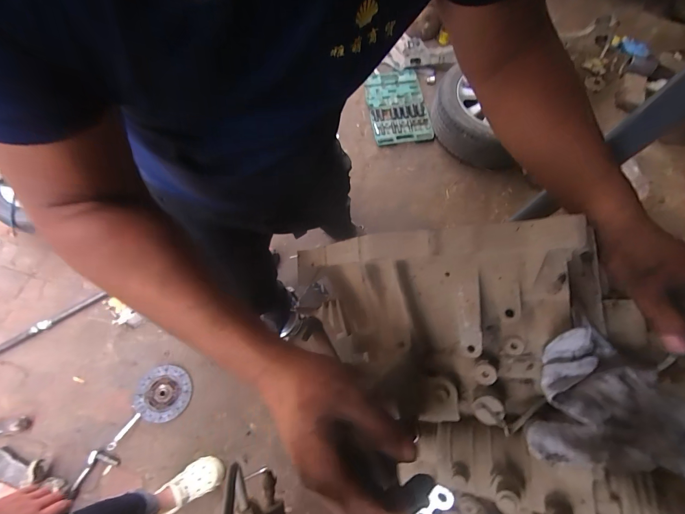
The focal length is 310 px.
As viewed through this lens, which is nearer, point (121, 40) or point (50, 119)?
point (121, 40)

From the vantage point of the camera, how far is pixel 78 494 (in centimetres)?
106.2

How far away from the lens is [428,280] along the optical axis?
302 mm

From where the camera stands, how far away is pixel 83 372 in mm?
1273

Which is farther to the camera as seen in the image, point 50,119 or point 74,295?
point 74,295

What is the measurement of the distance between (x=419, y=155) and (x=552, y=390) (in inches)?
58.83

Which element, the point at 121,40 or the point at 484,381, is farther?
the point at 484,381

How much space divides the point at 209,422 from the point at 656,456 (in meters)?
1.304

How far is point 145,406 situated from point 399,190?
143.9 cm

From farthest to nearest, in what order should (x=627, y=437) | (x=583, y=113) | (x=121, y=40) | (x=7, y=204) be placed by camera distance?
(x=7, y=204) > (x=583, y=113) > (x=627, y=437) > (x=121, y=40)

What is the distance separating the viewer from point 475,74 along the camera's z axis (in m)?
0.370

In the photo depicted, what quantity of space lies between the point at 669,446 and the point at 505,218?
1386 mm

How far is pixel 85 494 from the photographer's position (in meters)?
1.059

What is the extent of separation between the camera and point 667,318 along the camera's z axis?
261mm

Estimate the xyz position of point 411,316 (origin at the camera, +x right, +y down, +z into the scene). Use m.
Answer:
(0.069, 0.059, 0.310)

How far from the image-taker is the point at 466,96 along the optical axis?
1467 mm

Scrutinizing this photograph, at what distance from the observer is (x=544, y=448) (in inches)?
9.82

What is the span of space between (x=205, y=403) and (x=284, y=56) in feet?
4.261

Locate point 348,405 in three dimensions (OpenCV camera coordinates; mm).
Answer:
(5, 107, 225)

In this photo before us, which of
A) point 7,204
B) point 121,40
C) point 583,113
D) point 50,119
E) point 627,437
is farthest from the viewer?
point 7,204

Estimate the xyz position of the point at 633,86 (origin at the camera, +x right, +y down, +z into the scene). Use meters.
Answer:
(1.451, -0.851, 1.553)

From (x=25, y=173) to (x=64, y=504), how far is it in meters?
1.364

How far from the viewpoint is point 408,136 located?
5.388 feet
